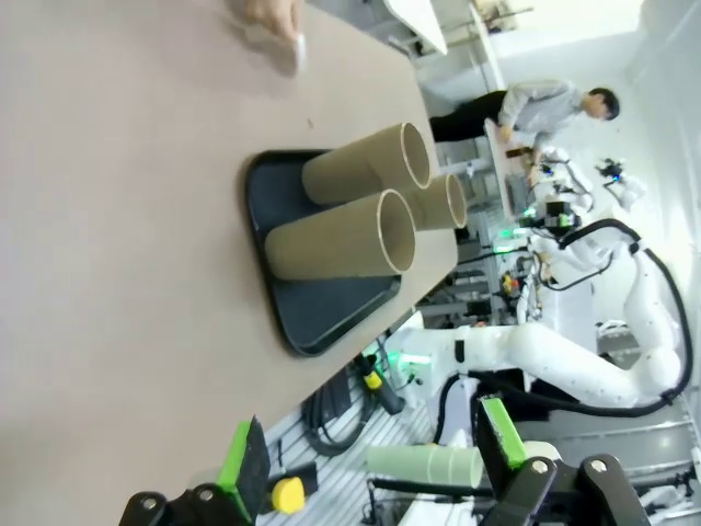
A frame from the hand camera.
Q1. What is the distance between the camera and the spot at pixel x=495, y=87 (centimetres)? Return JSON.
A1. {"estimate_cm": 318.0}

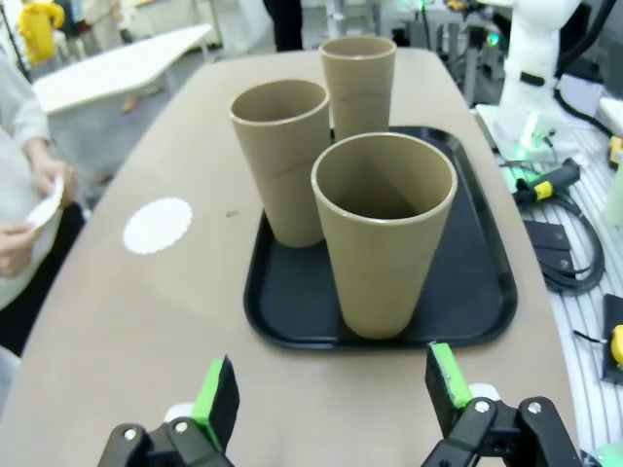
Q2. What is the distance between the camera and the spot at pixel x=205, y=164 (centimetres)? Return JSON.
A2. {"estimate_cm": 51.2}

